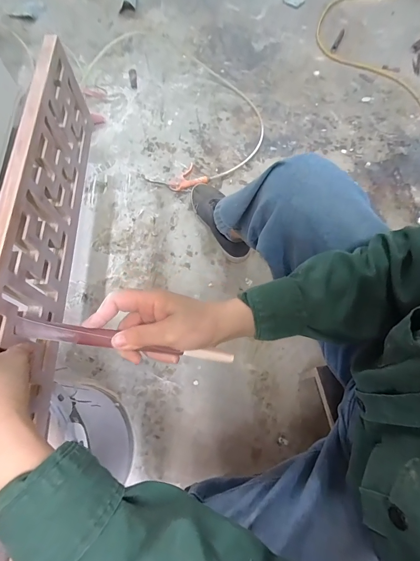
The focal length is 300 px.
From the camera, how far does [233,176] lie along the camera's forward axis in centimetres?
94.6

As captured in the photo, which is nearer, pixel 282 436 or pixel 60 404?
pixel 60 404

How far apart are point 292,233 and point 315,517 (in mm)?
332

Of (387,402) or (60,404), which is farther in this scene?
(60,404)

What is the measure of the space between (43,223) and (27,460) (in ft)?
0.863

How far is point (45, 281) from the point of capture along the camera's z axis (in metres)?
0.354

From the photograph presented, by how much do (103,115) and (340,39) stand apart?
989mm

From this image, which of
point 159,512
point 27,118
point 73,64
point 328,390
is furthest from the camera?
point 73,64

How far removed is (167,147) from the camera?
1005mm

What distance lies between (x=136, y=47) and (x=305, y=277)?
133.3cm

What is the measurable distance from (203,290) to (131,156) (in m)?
0.533

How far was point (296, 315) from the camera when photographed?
311 millimetres

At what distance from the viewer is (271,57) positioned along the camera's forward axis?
1226 mm

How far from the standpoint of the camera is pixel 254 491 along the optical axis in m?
0.339

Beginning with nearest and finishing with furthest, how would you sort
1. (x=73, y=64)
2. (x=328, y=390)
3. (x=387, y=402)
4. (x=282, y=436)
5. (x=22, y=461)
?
(x=22, y=461), (x=387, y=402), (x=328, y=390), (x=282, y=436), (x=73, y=64)

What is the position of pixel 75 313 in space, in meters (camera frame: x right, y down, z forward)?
(-0.349, 0.086, 0.771)

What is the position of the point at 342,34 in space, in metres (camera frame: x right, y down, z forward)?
(0.529, -0.977, 1.192)

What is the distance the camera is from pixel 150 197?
2.998 feet

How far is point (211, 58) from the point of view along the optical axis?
118.2 centimetres

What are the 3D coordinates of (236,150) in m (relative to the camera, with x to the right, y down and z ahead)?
(0.090, -0.437, 1.001)

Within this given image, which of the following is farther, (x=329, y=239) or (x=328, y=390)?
(x=328, y=390)

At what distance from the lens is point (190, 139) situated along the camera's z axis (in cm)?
101.9

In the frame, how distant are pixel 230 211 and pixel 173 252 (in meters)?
0.348
